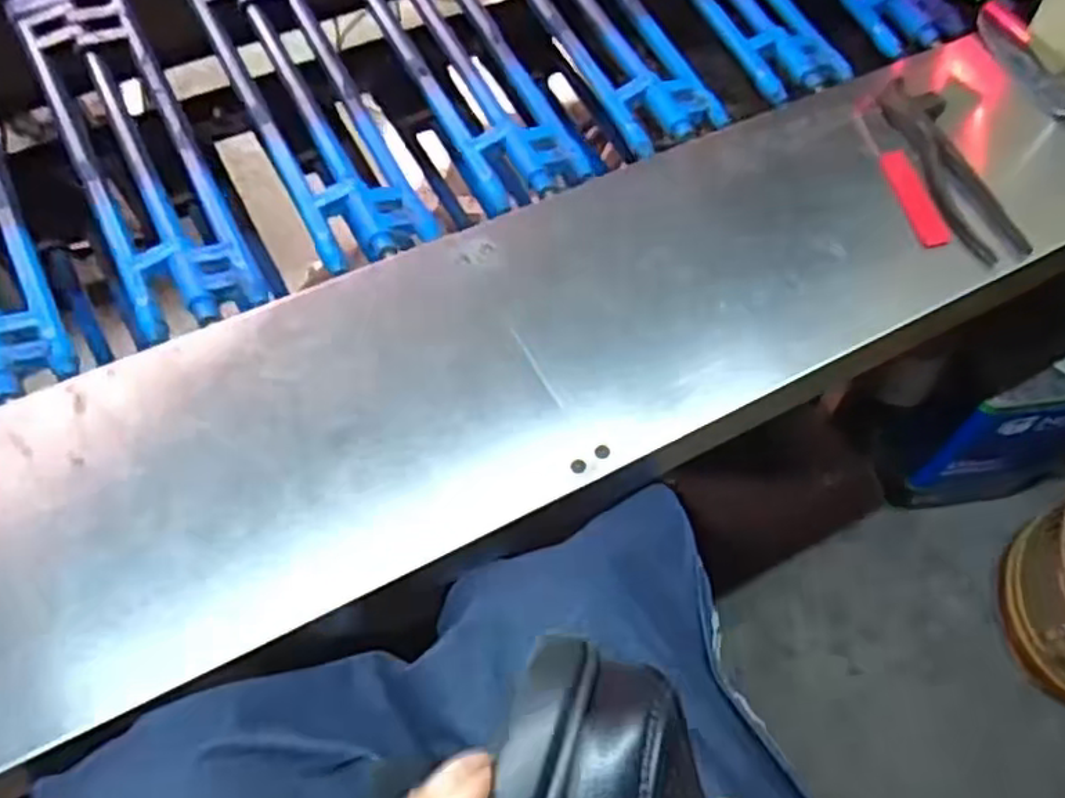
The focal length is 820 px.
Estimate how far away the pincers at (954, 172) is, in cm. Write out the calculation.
Endpoints: (892, 78), (1001, 261)
Actual size: about 17.8 cm
Size in pixels = sqrt((1001 - 892)^2 + (261 - 78)^2) = 213 px
Distance = focal length * actual size / size in pixels = 820 * 17.8 / 213 = 68.5 cm
